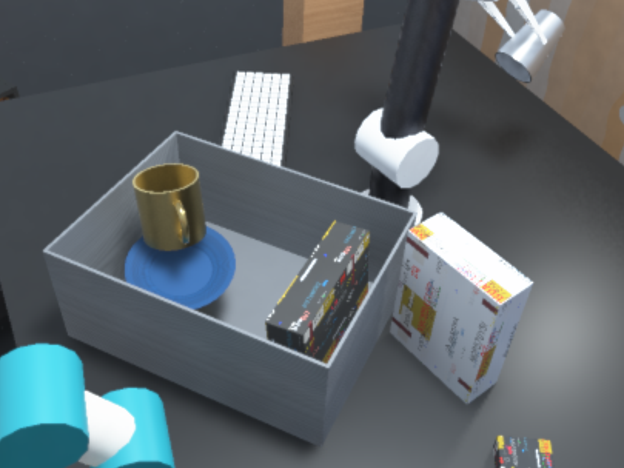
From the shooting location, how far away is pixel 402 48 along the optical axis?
100.6cm

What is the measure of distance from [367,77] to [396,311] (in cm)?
72.7

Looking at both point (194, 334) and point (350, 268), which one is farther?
point (350, 268)

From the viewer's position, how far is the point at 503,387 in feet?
3.270

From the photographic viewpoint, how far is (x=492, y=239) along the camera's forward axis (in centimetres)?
121.8

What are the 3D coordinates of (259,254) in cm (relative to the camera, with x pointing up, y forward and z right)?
(-3.4, 116.5, -8.5)

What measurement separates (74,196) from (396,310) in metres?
0.607

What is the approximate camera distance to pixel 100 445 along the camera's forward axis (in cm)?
67.2

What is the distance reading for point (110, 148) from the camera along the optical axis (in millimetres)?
1358

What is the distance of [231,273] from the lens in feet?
3.333

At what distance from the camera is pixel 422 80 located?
1018mm

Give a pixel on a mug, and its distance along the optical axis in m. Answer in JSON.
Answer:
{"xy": [170, 208], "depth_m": 0.965}

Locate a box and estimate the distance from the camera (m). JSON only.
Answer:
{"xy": [456, 305], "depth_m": 0.899}

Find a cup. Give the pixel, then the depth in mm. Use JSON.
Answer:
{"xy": [530, 46], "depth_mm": 1163}

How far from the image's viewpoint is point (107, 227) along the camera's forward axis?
3.368 feet

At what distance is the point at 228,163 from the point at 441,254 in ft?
1.269

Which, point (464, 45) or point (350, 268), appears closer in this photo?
point (350, 268)

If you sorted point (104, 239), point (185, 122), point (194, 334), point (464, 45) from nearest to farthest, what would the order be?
point (194, 334) → point (104, 239) → point (185, 122) → point (464, 45)

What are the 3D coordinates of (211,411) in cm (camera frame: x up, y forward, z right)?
(-23.6, 95.2, -13.2)

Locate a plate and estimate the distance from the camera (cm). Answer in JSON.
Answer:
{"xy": [184, 270], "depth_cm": 103.0}

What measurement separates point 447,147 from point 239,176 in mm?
489
